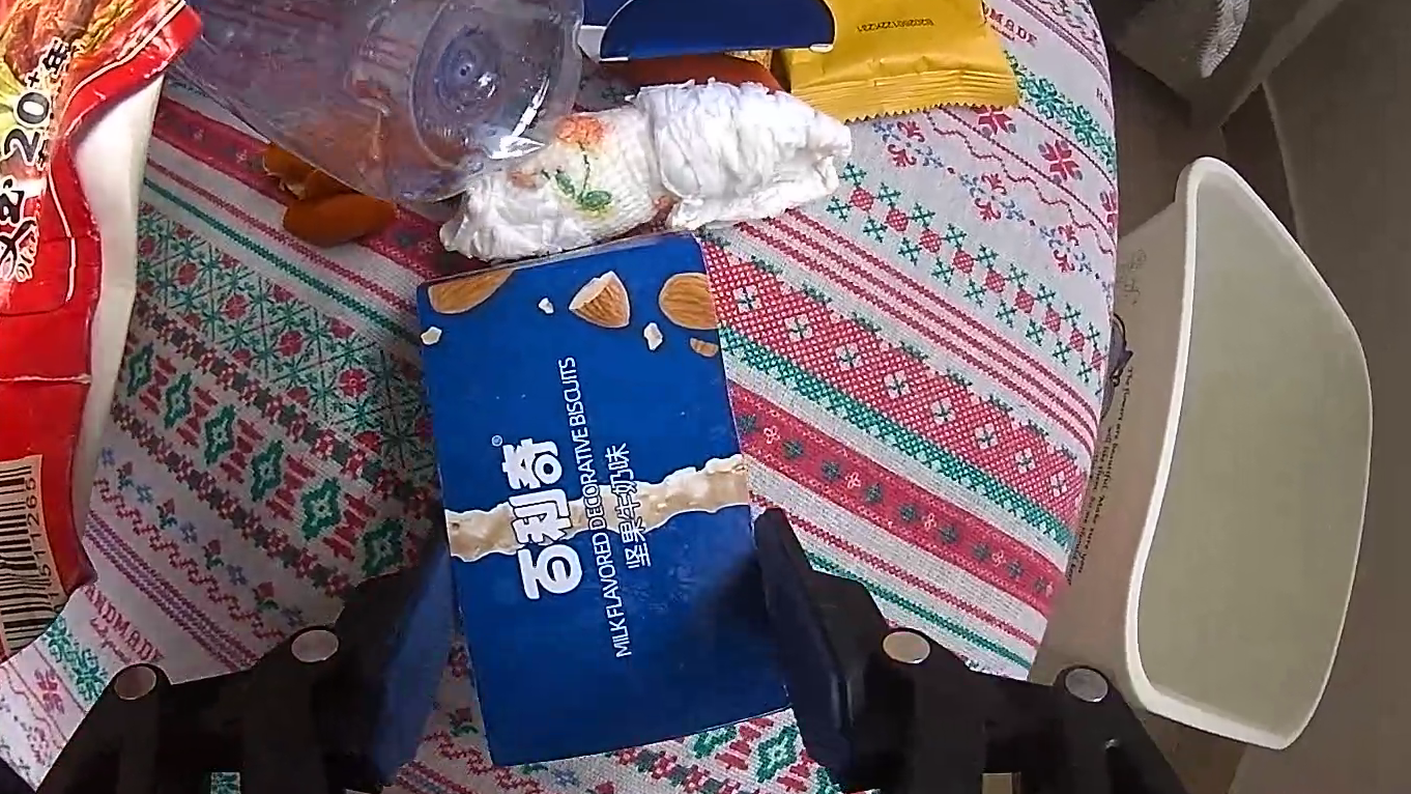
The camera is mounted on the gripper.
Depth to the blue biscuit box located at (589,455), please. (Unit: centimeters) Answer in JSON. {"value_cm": 11.1}
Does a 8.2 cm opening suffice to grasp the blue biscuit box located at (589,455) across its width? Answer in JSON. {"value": true}
